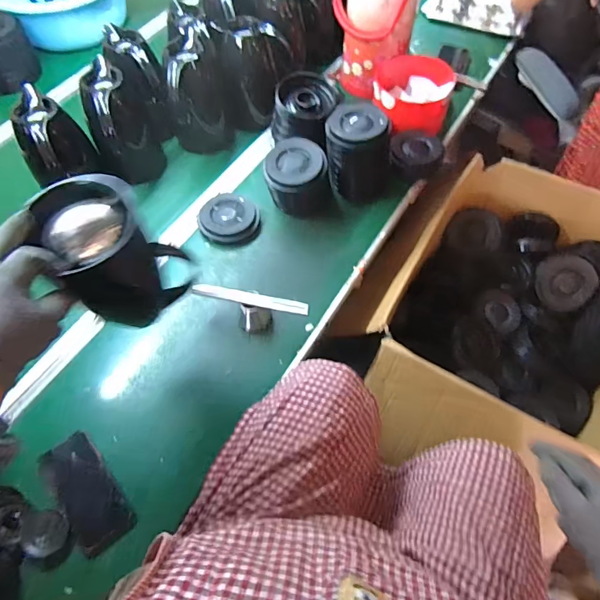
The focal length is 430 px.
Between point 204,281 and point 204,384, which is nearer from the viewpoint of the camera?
point 204,384

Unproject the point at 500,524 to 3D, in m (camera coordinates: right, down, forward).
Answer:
(0.242, 0.272, 0.496)

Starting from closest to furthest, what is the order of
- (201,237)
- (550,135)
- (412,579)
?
1. (412,579)
2. (201,237)
3. (550,135)

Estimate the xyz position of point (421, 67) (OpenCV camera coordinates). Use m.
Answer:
(0.279, -0.530, 1.003)

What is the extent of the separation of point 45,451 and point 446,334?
0.767 metres

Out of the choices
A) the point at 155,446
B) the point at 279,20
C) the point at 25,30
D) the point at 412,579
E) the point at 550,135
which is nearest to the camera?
the point at 412,579

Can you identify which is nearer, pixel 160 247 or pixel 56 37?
pixel 160 247

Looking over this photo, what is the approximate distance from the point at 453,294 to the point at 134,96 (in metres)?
0.805

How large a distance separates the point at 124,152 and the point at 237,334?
429mm

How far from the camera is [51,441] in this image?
2.116 ft

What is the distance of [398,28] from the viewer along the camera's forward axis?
96.7cm

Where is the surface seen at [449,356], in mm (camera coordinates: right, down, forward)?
(320, 121, 900)

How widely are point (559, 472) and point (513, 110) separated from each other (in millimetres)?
1226

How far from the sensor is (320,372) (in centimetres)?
60.3

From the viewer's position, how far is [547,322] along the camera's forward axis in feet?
3.097

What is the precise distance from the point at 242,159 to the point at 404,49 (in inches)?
17.91

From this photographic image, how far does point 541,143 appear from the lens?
1321 mm

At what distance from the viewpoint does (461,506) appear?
51.4cm

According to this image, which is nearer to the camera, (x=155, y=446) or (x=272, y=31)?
(x=155, y=446)

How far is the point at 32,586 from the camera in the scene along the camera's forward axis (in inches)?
21.62

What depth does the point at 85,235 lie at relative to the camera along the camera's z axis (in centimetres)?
49.5

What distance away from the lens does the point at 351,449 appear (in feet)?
1.857

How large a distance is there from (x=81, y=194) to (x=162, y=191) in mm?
424
